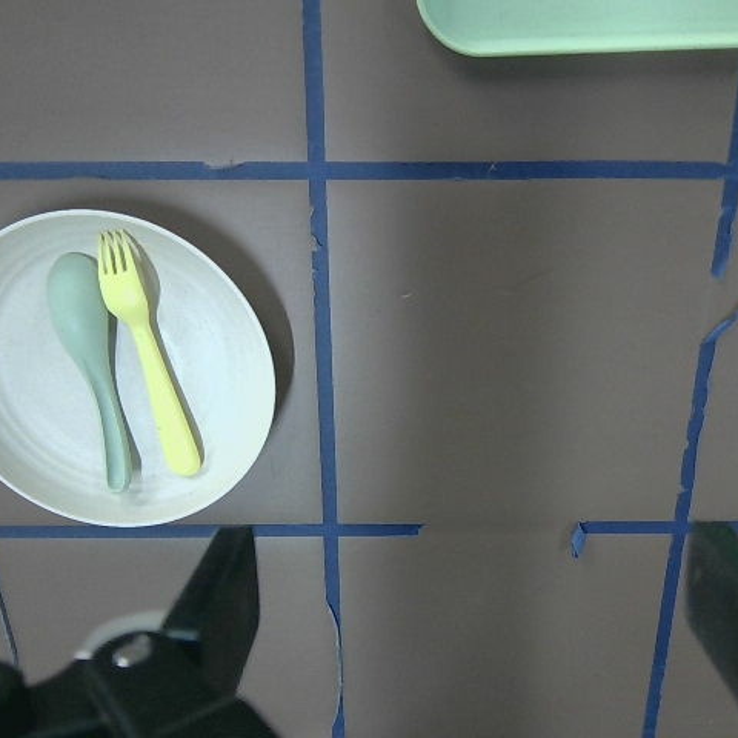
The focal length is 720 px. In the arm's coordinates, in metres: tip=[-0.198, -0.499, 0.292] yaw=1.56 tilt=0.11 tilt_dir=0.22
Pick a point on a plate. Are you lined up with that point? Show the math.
Plate: pixel (17, 398)
Where the gripper would land: (436, 283)
Offset right in the image ≈ -0.261 m
Offset up in the image ≈ -0.067 m
Image right, in the arm's axes = (cos(yaw), sin(yaw)) = (cos(1.56), sin(1.56)) = (0.011, 1.000)
Image up, in the arm's axes = (-sin(yaw), cos(yaw)) = (-1.000, 0.011)
Move = offset right × image right + offset up × image up = -0.261 × (0.011, 1.000) + (-0.067) × (-1.000, 0.011) = (0.064, -0.262) m
Target = tip + move = (-0.198, -0.499) + (0.064, -0.262) = (-0.134, -0.761) m
Length of the move = √(0.064² + (-0.262)²) = 0.270 m
Lined up (within 0.02 m)? 0.270 ≥ 0.02, so no
